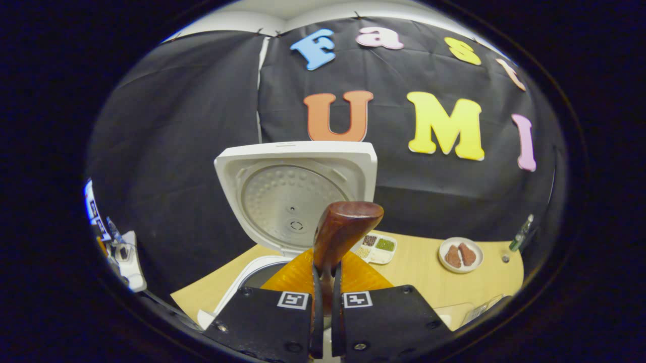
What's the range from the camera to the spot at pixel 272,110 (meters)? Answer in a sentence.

The depth of the spot at pixel 272,110 is 0.667 m.

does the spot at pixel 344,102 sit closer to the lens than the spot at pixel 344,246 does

No.

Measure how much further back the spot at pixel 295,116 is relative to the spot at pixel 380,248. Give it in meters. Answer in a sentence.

Along the depth axis, the spot at pixel 295,116 lies beyond the spot at pixel 380,248 by 0.191 m.

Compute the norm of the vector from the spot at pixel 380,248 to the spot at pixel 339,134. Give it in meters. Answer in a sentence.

The vector from the spot at pixel 380,248 to the spot at pixel 339,134 has a length of 0.535 m.

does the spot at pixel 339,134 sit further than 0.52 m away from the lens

Yes.

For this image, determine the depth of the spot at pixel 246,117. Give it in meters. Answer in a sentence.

The range from the camera to the spot at pixel 246,117 is 0.643 m.

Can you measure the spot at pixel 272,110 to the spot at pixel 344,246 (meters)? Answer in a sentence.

A string stretched from the spot at pixel 272,110 to the spot at pixel 344,246 would measure 0.774 m.

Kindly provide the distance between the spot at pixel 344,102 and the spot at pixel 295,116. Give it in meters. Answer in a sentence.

Taking depth into account, the spot at pixel 344,102 and the spot at pixel 295,116 are 0.238 m apart.

